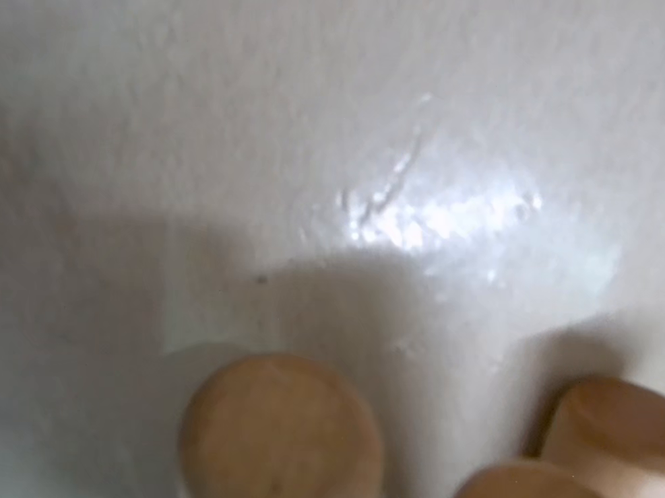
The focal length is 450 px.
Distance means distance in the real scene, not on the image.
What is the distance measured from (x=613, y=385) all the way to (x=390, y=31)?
0.223 feet

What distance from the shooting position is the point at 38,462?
0.229ft

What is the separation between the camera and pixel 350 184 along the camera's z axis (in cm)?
6.2

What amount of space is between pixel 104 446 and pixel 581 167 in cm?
8.3

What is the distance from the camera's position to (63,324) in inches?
2.41

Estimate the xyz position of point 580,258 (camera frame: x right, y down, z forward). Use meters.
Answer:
(0.037, 0.002, 0.074)

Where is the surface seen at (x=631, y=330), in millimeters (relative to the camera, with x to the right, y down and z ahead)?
(49, 13, 82)

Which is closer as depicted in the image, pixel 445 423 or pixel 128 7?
pixel 128 7

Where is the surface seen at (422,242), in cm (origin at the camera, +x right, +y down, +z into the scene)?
(1.2, -0.1, 6.8)

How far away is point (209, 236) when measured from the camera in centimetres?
6.1

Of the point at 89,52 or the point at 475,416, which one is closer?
the point at 89,52

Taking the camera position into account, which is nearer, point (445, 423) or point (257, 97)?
point (257, 97)

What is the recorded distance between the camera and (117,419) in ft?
0.226

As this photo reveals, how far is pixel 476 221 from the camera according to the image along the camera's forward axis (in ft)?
0.223

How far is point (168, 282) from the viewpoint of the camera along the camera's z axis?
2.44 inches

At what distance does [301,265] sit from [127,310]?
26 mm

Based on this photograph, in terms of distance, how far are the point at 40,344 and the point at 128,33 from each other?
0.043 metres

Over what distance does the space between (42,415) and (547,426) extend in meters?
0.089

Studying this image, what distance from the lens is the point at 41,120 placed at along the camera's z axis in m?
0.051

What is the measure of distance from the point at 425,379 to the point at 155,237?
49mm

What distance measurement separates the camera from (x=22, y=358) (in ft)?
0.203
